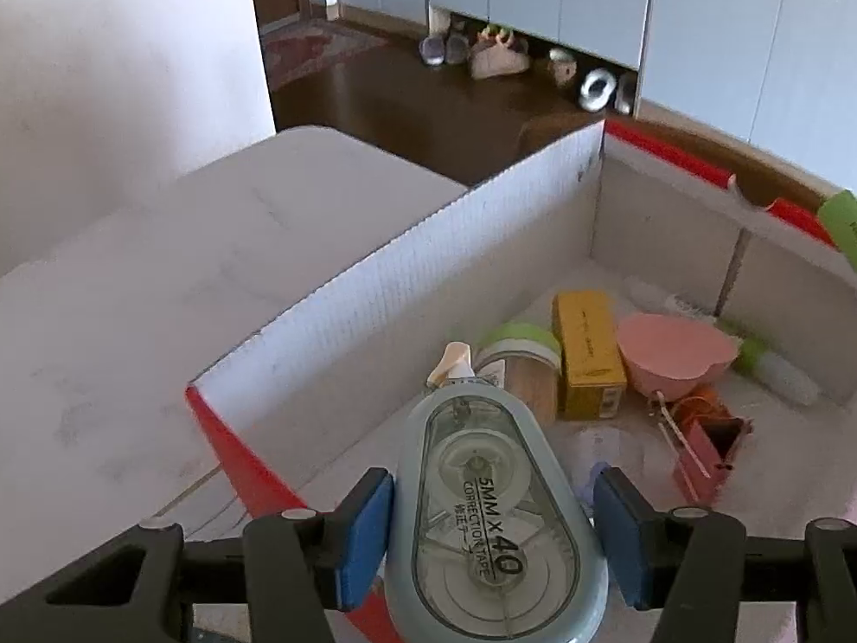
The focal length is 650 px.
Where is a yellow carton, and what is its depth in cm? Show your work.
Location: (585, 326)
Edge pixels: (563, 357), (618, 352)
Size in pixels = √((618 − 563)² + (357 − 352)²) = 55 px
Real size ≈ 2.8 cm
Depth = focal length × real size ÷ size in pixels = 650 × 2.8 ÷ 55 = 33.1 cm
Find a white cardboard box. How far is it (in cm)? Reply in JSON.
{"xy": [310, 401], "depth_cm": 27.5}
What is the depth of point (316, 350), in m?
0.263
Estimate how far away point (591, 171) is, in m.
0.364
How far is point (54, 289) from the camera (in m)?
0.400
